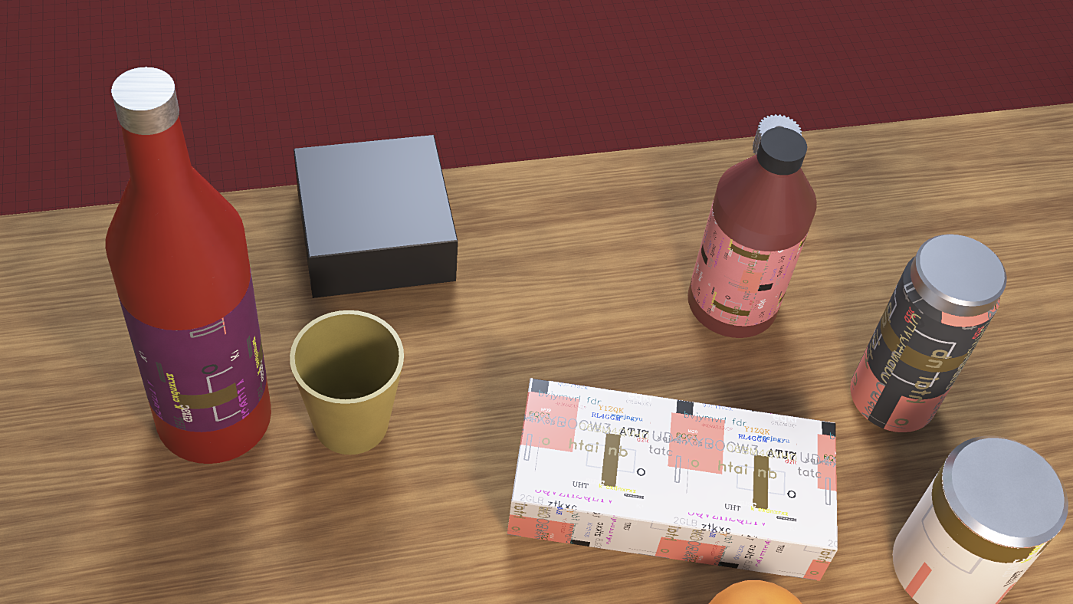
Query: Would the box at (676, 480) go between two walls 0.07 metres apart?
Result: no
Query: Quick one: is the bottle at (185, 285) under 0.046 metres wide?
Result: no
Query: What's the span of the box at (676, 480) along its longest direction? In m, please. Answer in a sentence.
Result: Based on the photo, the length of the box at (676, 480) is estimated at 0.202 metres.
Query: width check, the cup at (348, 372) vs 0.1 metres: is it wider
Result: no
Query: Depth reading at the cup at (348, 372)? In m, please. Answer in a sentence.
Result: In camera coordinates, the cup at (348, 372) has a depth of 0.894 metres.
